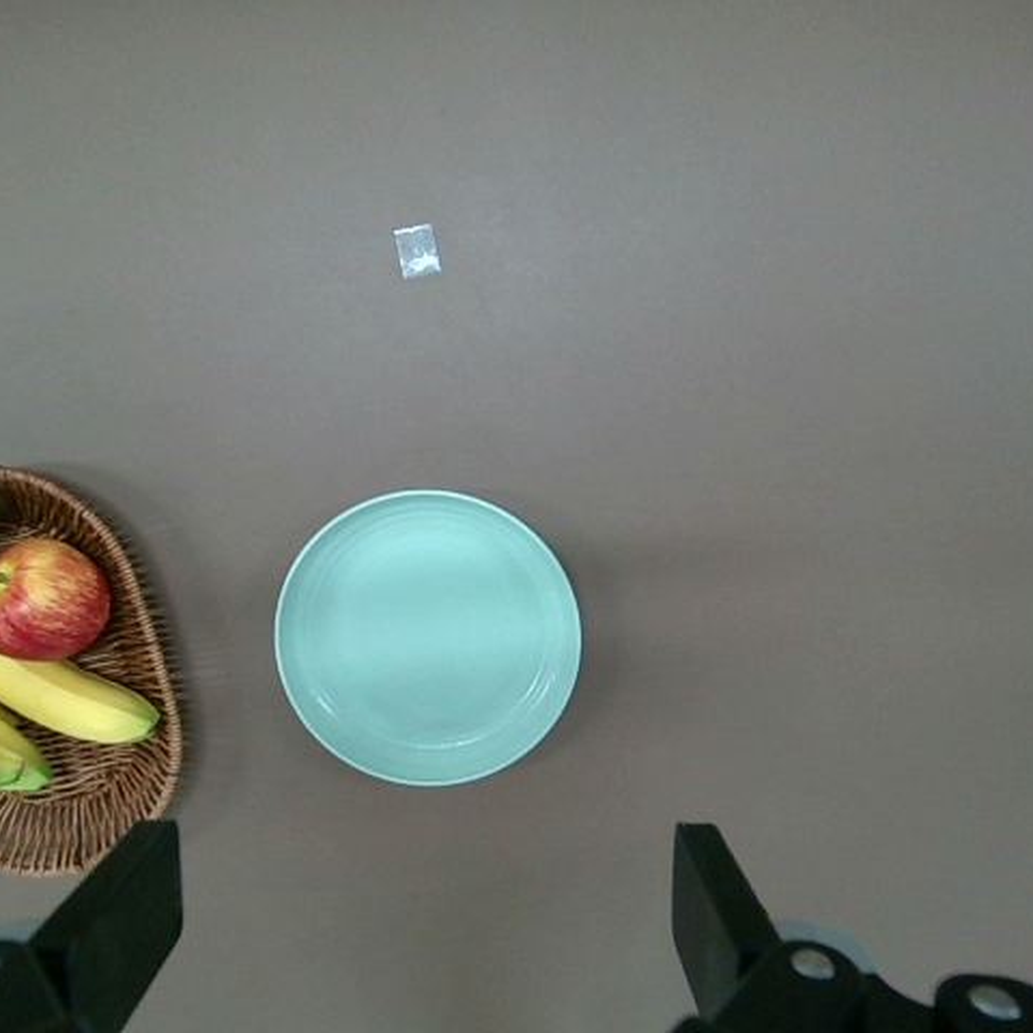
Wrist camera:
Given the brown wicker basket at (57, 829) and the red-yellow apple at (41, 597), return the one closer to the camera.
The red-yellow apple.

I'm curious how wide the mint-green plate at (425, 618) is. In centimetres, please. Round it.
~20 centimetres.

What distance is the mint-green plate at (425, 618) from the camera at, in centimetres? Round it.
~56 centimetres.

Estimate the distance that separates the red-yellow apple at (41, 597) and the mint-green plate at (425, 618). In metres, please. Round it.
~0.23 metres.

